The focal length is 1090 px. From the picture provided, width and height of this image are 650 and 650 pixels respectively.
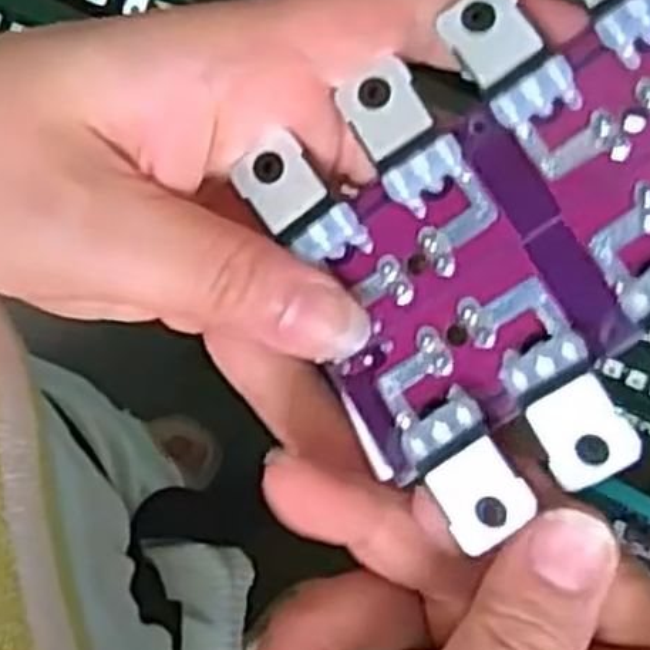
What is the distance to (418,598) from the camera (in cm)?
23.0

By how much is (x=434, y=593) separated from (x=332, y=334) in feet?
0.189

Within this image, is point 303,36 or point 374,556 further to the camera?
point 374,556

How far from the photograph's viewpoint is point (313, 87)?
0.686 ft

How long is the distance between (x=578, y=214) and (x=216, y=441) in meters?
0.288

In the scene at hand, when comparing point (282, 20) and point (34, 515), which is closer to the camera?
point (282, 20)

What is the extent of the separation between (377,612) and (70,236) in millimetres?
97

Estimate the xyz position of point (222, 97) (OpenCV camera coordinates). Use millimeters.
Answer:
(-19, -42, 201)

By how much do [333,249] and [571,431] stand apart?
0.192ft

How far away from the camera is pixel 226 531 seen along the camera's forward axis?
18.22 inches

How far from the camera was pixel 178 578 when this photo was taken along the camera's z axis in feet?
1.433

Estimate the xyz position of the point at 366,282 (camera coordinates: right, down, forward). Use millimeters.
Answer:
(8, -9, 219)

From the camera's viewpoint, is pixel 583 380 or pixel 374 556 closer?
pixel 583 380

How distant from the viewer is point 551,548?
198 mm

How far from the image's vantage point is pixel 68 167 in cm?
20.0

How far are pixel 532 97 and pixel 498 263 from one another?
3.3 centimetres

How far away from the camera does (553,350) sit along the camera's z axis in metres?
0.204

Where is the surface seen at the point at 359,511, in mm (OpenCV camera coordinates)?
(7, 36, 217)

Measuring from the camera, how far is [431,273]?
217 mm

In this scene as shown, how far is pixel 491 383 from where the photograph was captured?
213 mm
